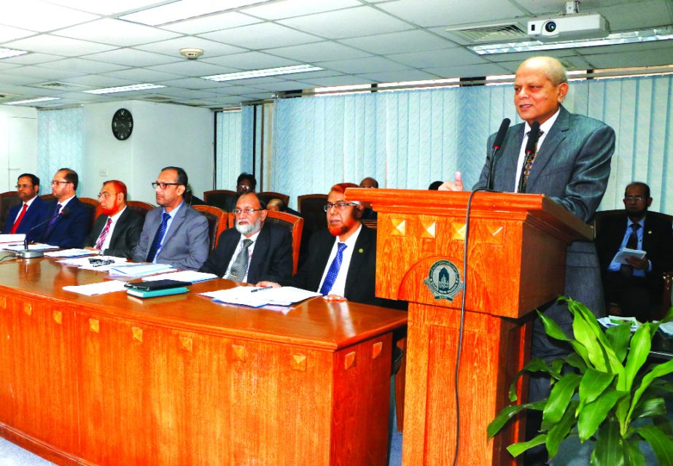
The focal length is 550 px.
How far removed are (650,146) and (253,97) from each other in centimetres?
514

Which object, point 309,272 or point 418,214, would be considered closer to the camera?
point 418,214

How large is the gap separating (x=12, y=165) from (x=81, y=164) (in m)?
1.37

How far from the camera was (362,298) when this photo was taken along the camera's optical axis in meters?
2.66

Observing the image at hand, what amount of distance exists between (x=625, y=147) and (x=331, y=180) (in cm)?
356

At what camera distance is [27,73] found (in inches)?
260

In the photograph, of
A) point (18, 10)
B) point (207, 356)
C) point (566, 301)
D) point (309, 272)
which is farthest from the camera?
point (18, 10)

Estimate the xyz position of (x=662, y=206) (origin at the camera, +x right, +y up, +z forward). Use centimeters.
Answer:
(324, 27, 549)

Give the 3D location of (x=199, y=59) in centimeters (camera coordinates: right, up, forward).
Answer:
(-138, 175, 558)

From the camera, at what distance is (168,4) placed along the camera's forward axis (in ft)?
12.7

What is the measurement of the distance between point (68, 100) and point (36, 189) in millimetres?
3961

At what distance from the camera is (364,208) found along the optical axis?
2988mm

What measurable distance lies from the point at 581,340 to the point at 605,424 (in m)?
0.20

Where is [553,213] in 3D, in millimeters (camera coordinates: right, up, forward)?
(451, 41, 1148)

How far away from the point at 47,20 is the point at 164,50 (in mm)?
1102

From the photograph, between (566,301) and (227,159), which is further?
(227,159)

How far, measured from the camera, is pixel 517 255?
3.72ft

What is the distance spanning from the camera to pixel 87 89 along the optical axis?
7.73 m

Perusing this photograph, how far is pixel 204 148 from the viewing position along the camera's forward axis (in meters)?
9.32

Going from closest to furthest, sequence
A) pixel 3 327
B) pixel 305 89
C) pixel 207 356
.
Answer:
1. pixel 207 356
2. pixel 3 327
3. pixel 305 89

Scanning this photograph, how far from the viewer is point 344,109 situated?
7254 millimetres

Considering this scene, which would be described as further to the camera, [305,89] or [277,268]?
[305,89]

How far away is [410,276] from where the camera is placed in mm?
1274
